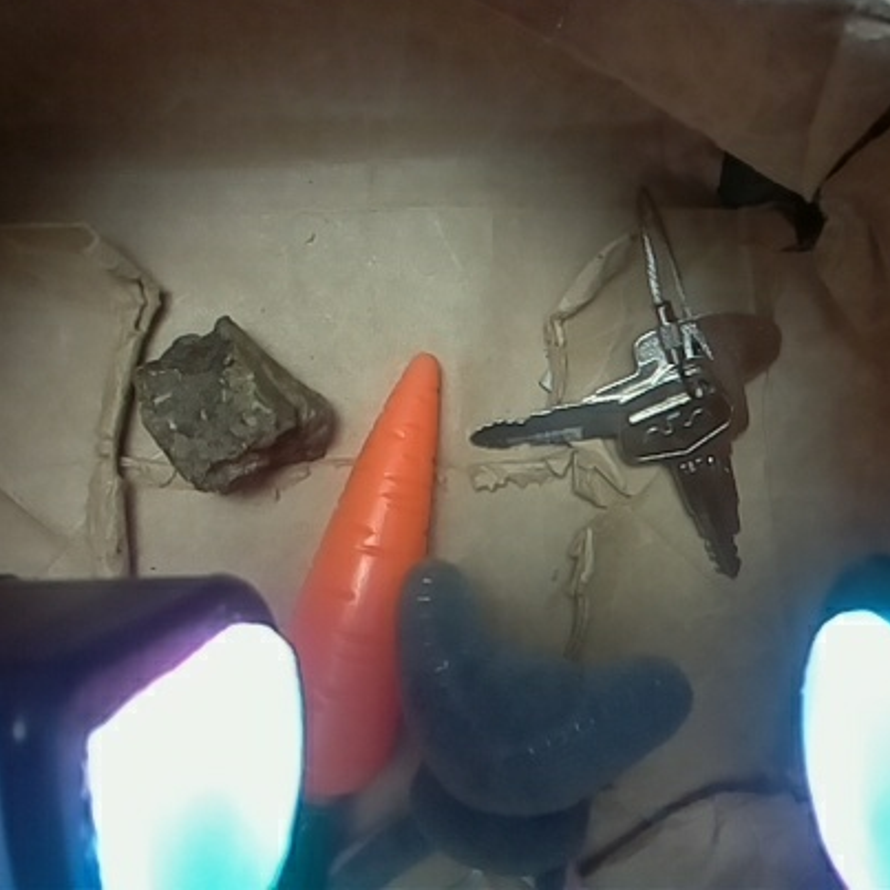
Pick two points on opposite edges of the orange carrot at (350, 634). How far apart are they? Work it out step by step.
Physical size ≈ 8.7 cm
Endpoints: (323, 797), (391, 392)
Apparent size = sqrt((391 - 323)^2 + (797 - 392)^2) = 411 px
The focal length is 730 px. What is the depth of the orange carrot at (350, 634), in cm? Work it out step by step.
Distance from the camera = focal length * physical size / apparent size = 730 * 8.7 / 411 = 15.5 cm
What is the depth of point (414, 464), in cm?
16.3
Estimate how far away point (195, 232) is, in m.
0.168
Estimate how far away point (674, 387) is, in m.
0.186
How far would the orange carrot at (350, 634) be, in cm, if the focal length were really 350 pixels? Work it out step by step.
Distance from the camera = focal length * physical size / apparent size = 350 * 8.7 / 411 = 7.4 cm
